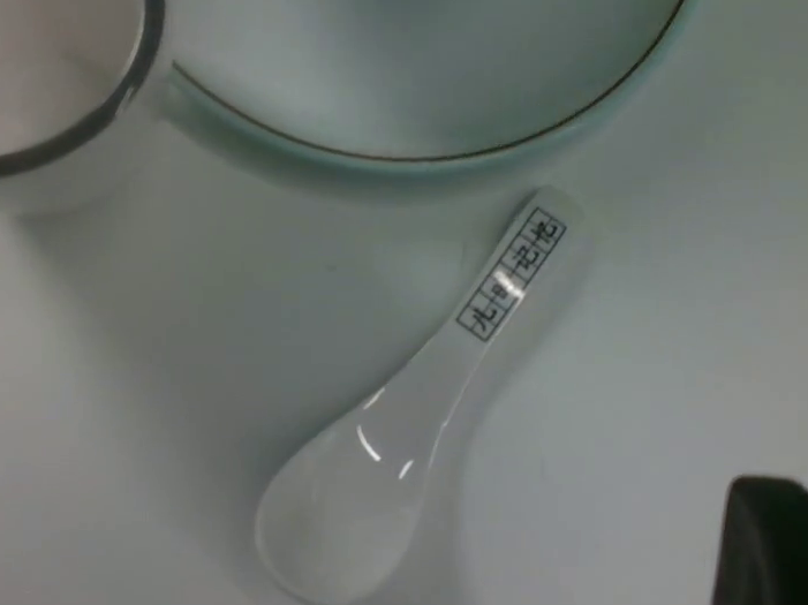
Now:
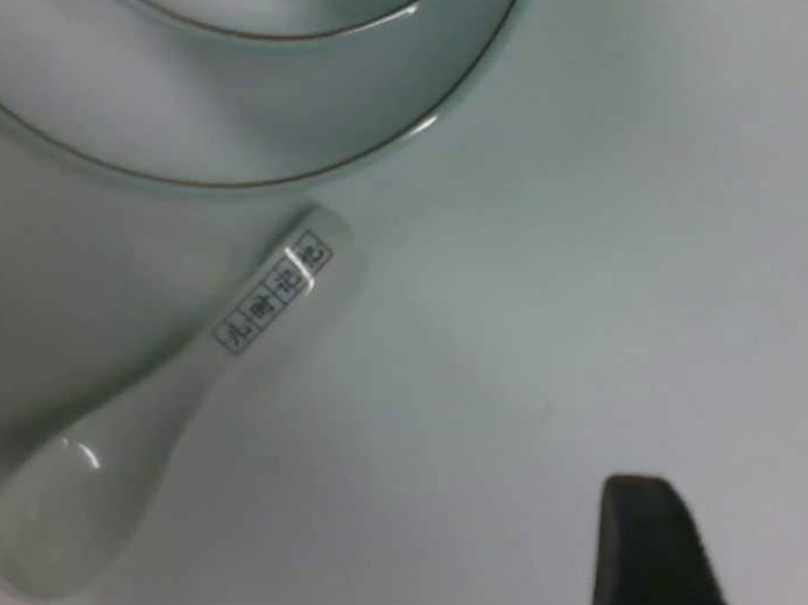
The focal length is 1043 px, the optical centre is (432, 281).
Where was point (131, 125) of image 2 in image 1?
[357, 129]
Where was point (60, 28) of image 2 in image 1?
[286, 54]
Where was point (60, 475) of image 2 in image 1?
[327, 475]
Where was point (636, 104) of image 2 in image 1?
out of view
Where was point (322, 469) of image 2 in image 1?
[592, 460]
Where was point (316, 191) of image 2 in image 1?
[538, 174]
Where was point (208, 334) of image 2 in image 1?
[453, 322]
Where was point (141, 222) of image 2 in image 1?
[375, 223]
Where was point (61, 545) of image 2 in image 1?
[336, 549]
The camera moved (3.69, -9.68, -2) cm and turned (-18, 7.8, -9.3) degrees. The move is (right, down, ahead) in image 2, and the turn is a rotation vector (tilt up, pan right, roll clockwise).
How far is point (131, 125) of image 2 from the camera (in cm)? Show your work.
Match in image 1: (357, 129)
Lens distortion: small
Without the rotation = (357, 129) rotated by (18, -7.8, 9.3) degrees = (254, -264)
Disparity in y = -264 - 125 = -389 px
Pixels from centre = -264 - 281 = -545 px
Depth = (focal length · move down - pixels from centre · move ahead) / disparity = (1043 · (-9.68) - (-545) · (-2)) / (-389) = (-10096.24 - 1090) / (-389) = -11186.24 / (-389) = 28.8 cm
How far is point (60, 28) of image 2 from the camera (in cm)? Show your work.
Match in image 1: (286, 54)
Lens distortion: small
Without the rotation = (286, 54) rotated by (18, -7.8, 9.3) degrees = (181, -379)
Disparity in y = -379 - 28 = -407 px
Pixels from centre = -379 - 281 = -660 px
Depth = (focal length · move down - pixels from centre · move ahead) / disparity = (1043 · (-9.68) - (-660) · (-2)) / (-407) = (-10096.24 - 1320) / (-407) = -11416.24 / (-407) = 28.0 cm
